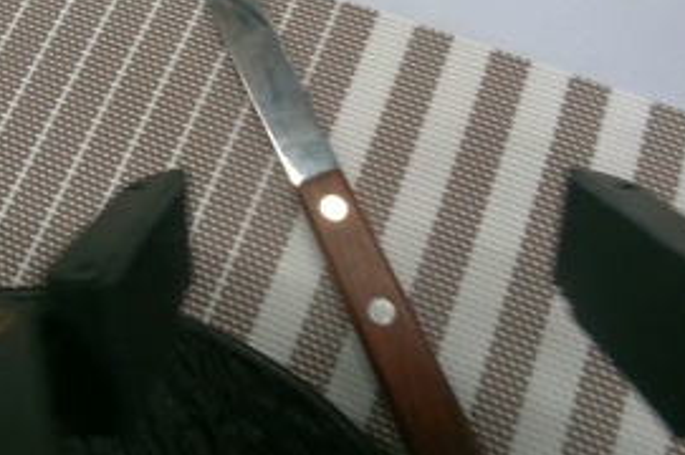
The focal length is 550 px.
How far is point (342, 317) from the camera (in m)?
0.137
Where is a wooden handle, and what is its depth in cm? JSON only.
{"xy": [433, 425], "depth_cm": 12.1}
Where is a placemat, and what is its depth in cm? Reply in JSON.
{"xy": [21, 82], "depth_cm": 15.7}
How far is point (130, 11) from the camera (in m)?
0.161
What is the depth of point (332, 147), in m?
0.148
